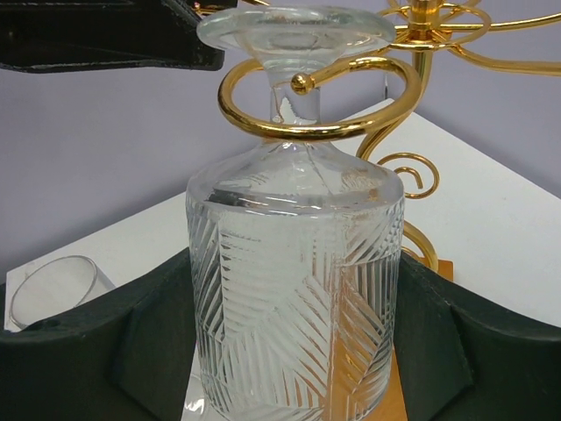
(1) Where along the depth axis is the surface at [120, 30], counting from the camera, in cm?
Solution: 14.1 cm
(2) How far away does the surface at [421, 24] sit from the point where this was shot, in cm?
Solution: 16.7 cm
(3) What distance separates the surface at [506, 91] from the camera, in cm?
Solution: 50.0 cm
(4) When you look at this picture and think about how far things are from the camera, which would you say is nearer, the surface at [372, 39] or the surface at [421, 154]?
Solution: the surface at [372, 39]
